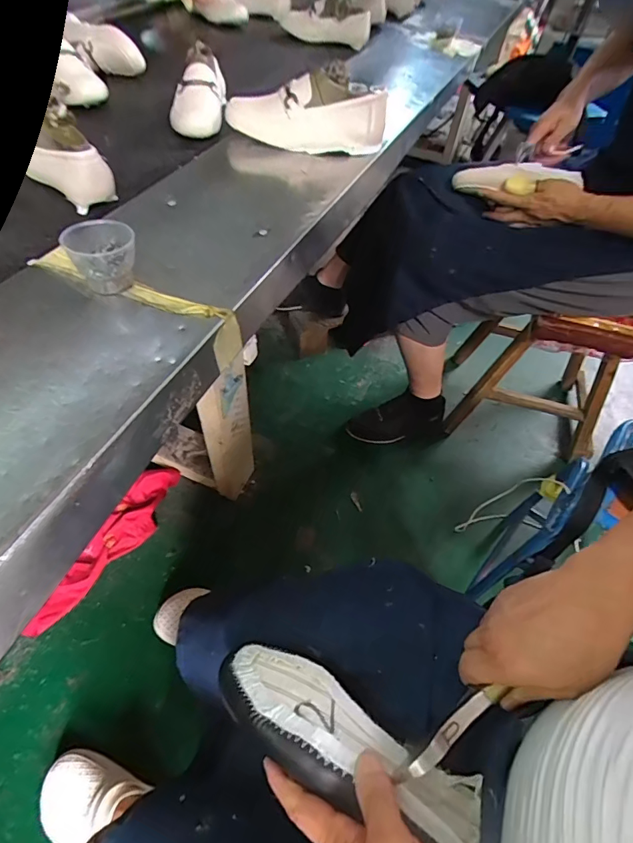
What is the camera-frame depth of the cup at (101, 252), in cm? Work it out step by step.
Edge pixels: (59, 247), (135, 247)
Actual size across the line of sight: about 7.4 cm
Size in the image = 135 - 59 = 76 px
Focal length: about 450 px
Distance from the camera = focal length * actual size / size in the image = 450 * 7.4 / 76 = 43.8 cm
